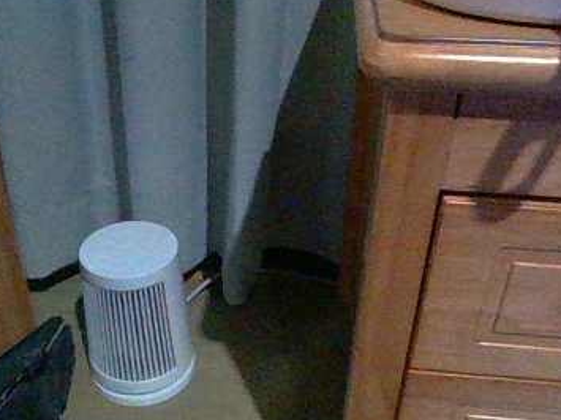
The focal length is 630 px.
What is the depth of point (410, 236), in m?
0.40
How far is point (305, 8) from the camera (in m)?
0.70
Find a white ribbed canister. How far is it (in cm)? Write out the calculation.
Position in the image: (136, 315)
Endpoints: (121, 223), (149, 404)
Size in pixels = √((149 - 121)² + (404 - 223)²) = 183 px
Real size ≈ 22.8 cm
Distance from the camera = focal length × real size / size in pixels = 630 × 22.8 / 183 = 78.5 cm
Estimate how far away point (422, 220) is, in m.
0.39
